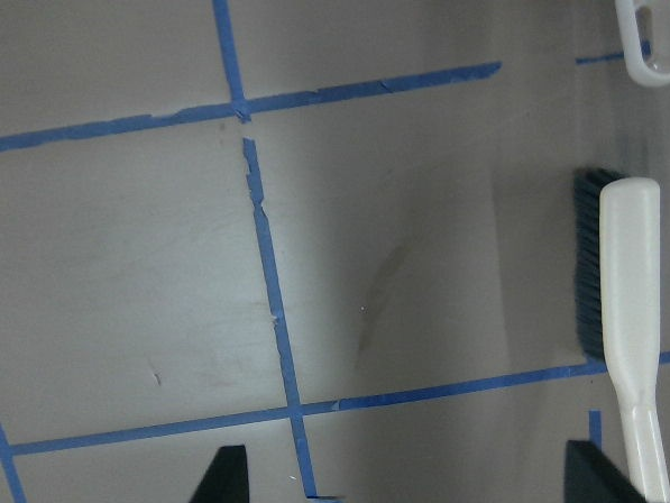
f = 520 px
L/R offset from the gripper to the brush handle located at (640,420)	17.9 centimeters right
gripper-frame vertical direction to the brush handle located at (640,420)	down
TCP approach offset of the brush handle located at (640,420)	19.6 centimeters
